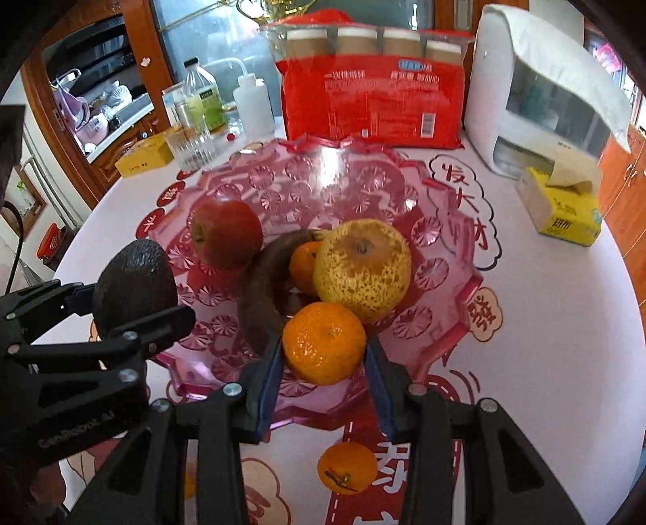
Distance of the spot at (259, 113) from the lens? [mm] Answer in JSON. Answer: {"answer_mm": 363}
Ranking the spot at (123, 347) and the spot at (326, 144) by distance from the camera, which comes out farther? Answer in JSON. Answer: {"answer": "spot at (326, 144)"}
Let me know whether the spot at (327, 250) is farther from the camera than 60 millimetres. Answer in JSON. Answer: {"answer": true}
